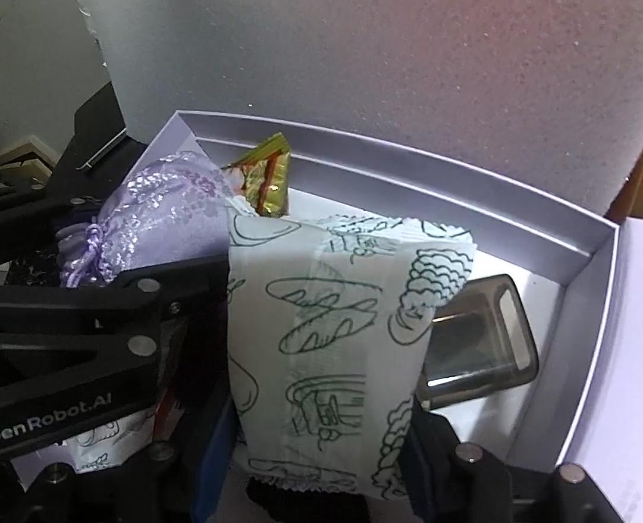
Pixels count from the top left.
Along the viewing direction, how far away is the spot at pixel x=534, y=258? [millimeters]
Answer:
148
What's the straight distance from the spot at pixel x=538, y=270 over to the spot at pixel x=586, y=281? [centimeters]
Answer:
3.1
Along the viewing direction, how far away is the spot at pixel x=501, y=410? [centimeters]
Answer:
13.6
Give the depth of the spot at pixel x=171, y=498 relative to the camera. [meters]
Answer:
0.060
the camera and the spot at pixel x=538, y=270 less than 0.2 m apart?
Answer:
yes
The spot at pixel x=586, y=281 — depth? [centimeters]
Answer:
12.3
